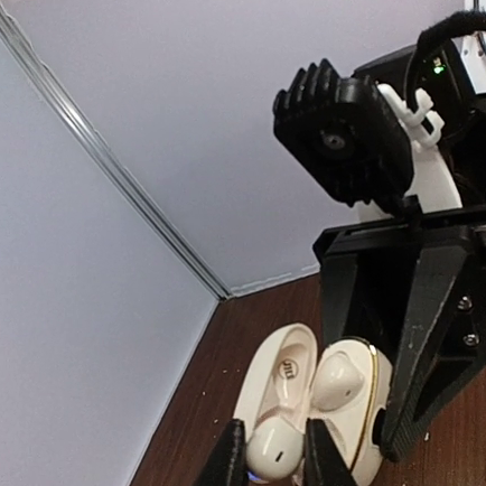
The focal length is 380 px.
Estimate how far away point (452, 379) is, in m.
0.134
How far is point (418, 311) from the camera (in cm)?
12.5
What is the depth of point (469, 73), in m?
0.250
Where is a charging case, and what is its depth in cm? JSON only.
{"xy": [284, 364], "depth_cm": 11.6}
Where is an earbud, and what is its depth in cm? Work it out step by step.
Location: (339, 381)
Endpoints: (311, 402), (355, 366)
Span in pixels = sqrt((355 - 311)^2 + (402 - 366)^2) = 57 px
Physical span ≈ 1.7 cm
Distance from the camera = focal length * physical span / span in pixels = 380 * 1.7 / 57 = 11.3 cm
